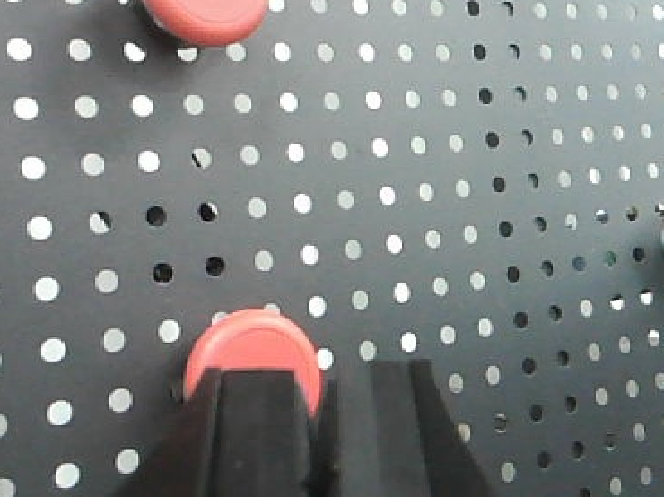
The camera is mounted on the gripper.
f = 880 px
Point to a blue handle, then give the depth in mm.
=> I can't answer that: there isn't a blue handle in the photo.
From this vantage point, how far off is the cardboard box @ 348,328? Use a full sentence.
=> I can't tell, because I don't see any cardboard box.
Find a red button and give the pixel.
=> 257,340
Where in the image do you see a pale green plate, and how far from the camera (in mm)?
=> I can't find the pale green plate in this picture.
